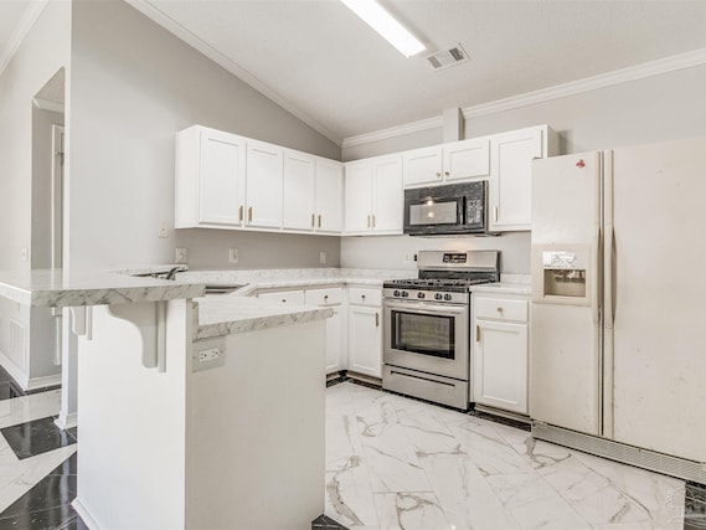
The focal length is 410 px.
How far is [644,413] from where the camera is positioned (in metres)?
2.35

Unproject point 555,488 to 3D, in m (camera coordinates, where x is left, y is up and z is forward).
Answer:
(-1.01, -1.12, 2.09)

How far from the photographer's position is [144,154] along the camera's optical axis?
3.04 meters

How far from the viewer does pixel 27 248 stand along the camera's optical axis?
3325 mm

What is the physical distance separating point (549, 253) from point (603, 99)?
58.7 inches

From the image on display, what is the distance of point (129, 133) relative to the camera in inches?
116

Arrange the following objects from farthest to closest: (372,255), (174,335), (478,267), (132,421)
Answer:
(372,255) → (478,267) → (132,421) → (174,335)

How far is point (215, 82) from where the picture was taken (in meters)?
3.52

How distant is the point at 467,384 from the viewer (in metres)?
3.09

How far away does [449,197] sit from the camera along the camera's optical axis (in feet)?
11.5

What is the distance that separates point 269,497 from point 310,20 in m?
2.99

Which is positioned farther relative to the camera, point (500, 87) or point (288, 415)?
point (500, 87)

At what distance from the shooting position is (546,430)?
8.73 feet

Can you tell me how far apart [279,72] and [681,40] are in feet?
9.63

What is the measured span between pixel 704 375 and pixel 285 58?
3529 millimetres

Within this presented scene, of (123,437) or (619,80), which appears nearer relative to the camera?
(123,437)

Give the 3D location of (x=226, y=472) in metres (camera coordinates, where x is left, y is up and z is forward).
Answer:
(0.40, -0.65, 1.28)

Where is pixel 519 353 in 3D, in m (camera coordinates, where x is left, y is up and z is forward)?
(-1.15, -0.61, 2.90)

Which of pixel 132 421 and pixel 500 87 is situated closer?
pixel 132 421

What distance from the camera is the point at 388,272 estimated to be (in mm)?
4326

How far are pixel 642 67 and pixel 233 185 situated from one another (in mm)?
3163

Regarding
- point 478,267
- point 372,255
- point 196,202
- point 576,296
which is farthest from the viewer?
point 372,255

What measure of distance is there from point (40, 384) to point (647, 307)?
443 cm
